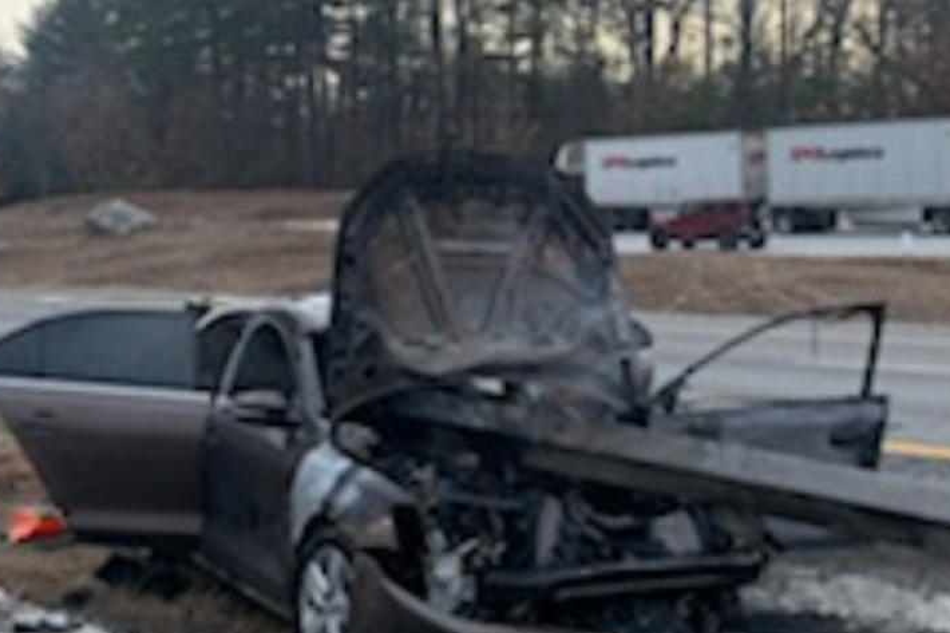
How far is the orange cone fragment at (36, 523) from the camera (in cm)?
971.1
